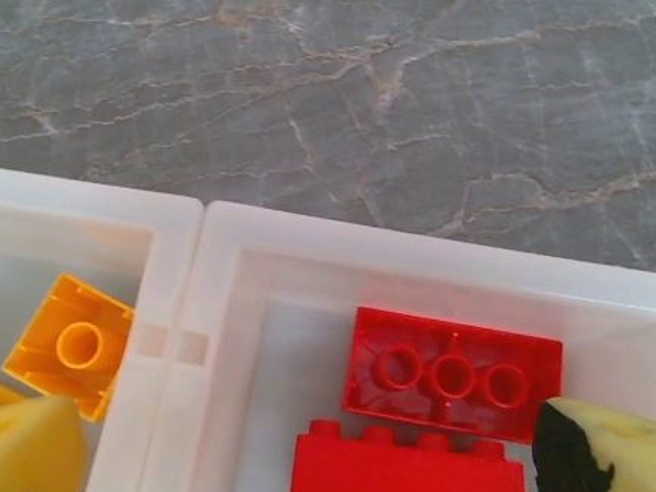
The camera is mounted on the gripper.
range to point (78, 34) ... 24.3 centimetres.
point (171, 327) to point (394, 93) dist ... 14.5 centimetres.
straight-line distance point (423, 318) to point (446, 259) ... 5.2 centimetres.
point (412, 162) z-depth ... 22.9 centimetres.
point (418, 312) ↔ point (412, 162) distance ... 7.2 centimetres.
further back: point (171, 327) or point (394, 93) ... Point (394, 93).
